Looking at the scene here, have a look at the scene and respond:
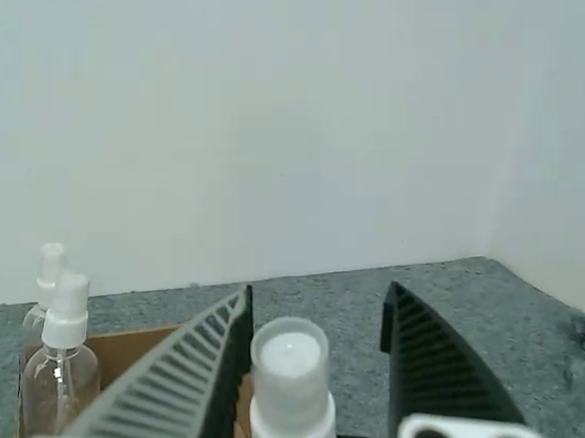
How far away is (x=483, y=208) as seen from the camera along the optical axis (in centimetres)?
80.9

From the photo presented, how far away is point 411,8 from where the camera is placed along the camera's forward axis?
0.584 m

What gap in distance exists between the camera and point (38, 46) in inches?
16.52

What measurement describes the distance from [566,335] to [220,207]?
497mm

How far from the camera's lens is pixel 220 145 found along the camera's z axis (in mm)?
534

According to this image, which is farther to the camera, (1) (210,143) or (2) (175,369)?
(1) (210,143)

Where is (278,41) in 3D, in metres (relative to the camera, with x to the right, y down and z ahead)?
(-0.015, -0.195, 0.520)

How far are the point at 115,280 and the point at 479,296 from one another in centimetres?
50.9

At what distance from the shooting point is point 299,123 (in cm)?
57.2

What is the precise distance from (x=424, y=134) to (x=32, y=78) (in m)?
0.490

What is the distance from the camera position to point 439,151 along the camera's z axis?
0.706m

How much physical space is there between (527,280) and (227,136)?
57.3cm

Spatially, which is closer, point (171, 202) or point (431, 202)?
point (171, 202)

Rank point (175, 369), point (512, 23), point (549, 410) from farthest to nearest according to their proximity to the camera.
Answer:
point (512, 23) > point (549, 410) > point (175, 369)

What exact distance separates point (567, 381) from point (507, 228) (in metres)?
0.335

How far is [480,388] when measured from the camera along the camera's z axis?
0.302 feet

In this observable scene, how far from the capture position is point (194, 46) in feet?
1.577

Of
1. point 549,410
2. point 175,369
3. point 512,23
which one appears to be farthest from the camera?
point 512,23

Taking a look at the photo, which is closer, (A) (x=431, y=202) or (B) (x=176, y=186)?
(B) (x=176, y=186)

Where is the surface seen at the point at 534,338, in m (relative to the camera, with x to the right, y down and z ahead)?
(0.316, 0.156, 0.615)

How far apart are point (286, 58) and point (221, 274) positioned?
27.4cm

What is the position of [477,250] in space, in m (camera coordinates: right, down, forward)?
(0.333, 0.057, 0.848)

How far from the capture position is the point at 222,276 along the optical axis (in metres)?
0.604
